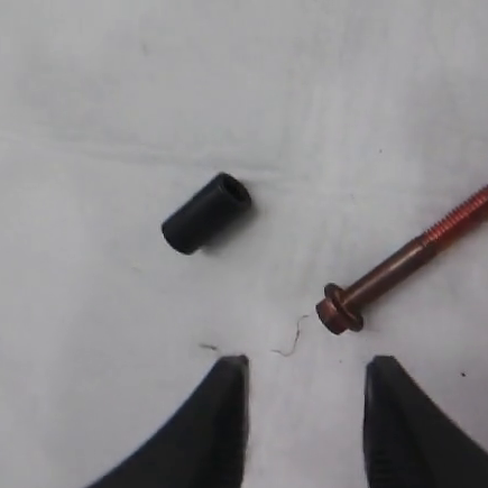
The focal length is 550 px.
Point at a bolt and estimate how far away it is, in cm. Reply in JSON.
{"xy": [339, 311], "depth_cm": 19.1}
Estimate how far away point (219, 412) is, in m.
0.085
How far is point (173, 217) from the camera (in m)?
0.211
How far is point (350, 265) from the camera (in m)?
0.194
